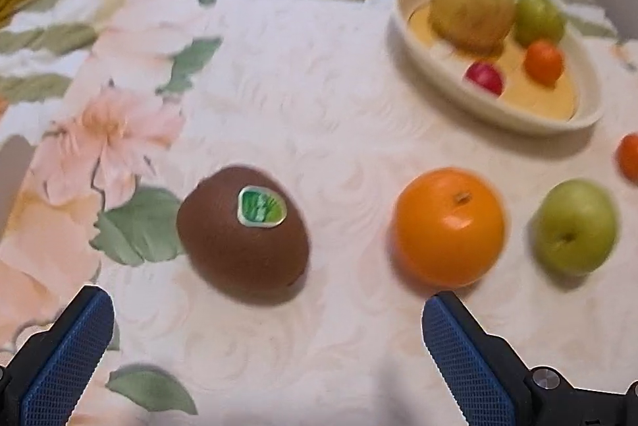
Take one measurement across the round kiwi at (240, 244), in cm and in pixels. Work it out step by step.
Actual size: about 5.4 cm
Edge pixels: (200, 276), (293, 202)
Size in pixels = sqrt((293 - 200)^2 + (276 - 202)^2) = 119 px
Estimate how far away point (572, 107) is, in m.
0.262
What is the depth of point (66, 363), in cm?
7.8
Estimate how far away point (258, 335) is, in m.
0.179
